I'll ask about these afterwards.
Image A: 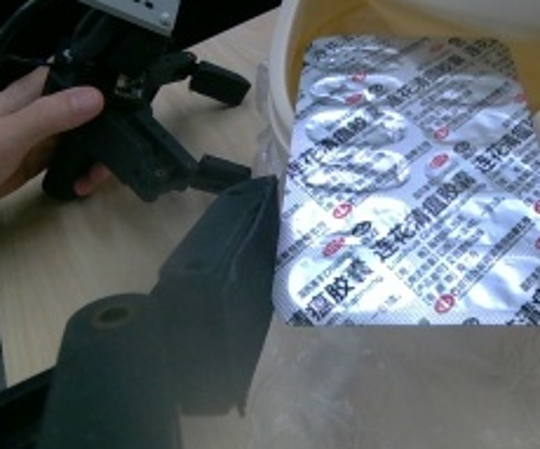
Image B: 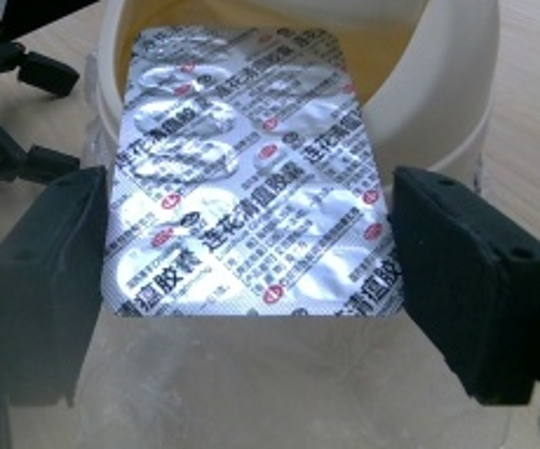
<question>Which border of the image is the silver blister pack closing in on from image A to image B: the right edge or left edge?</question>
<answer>Left edge.</answer>
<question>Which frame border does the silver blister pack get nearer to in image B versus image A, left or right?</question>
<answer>Left.</answer>
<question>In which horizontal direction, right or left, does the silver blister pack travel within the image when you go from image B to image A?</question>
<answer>Right.</answer>
